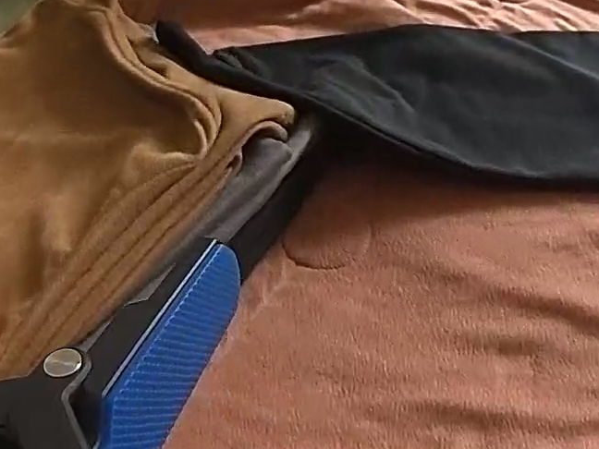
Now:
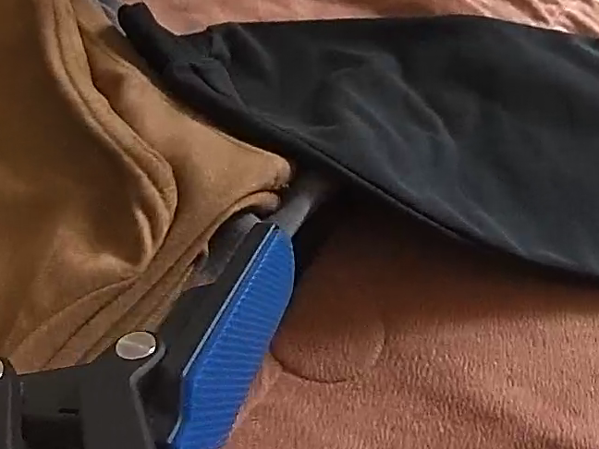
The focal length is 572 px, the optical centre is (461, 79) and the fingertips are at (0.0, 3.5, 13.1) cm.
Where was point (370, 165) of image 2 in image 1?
[350, 110]
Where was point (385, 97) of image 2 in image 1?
[357, 81]
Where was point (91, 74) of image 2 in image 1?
[143, 64]
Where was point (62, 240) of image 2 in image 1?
[139, 148]
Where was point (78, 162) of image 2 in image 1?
[141, 115]
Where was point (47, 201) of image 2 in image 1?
[119, 140]
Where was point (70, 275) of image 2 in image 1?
[150, 163]
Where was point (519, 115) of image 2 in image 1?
[459, 86]
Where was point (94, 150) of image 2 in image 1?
[155, 104]
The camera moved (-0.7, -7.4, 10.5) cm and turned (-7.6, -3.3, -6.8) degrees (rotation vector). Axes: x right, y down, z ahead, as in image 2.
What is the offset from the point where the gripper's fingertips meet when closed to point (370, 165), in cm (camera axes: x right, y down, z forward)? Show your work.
In image 1: (350, 110)
Lens distortion: small
With the camera's turn undone = (350, 110) rotated by (7.6, 3.3, 6.8) degrees = (385, 23)
Disparity in y = 23 - 165 = -142 px
Pixels from centre = 23 - 79 = -56 px
Depth = (focal length · move down - pixels from centre · move ahead) / disparity = (572 · (-7.4) - (-56) · 10.5) / (-142) = (-4232.8 - (-588)) / (-142) = -3644.8 / (-142) = 25.7 cm
Right of the camera = (x - centre x) · depth / focal length = (370 - 461) · 25.7 / 572 = -4.1 cm
Down from the camera = (y - centre y) · depth / focal length = (165 - 79) · 25.7 / 572 = 3.9 cm
Offset = (right, down, depth) - fingertips = (-4.1, 3.9, 25.7) - (0.0, 3.5, 13.1) = (-4.1, 0.4, 12.6) cm
Would the fingertips close on that exact spot? no
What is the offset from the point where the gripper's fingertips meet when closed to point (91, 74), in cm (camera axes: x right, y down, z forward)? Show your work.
In image 1: (143, 64)
Lens distortion: significant, but it mostly cancels in the depth
With the camera's turn undone = (143, 64) rotated by (7.6, 3.3, 6.8) degrees = (188, -46)
Disparity in y = -46 - 74 = -120 px
Pixels from centre = -46 - 79 = -125 px
Depth = (focal length · move down - pixels from centre · move ahead) / disparity = (572 · (-7.4) - (-125) · 10.5) / (-120) = (-4232.8 - (-1312.5)) / (-120) = -2920.3 / (-120) = 24.3 cm
Right of the camera ≈ -18.6 cm
Down from the camera ≈ -0.2 cm
Offset = (right, down, depth) - fingertips = (-18.6, -0.2, 24.3) - (0.0, 3.5, 13.1) = (-18.6, -3.7, 11.2) cm
Would the fingertips close on that exact spot? no
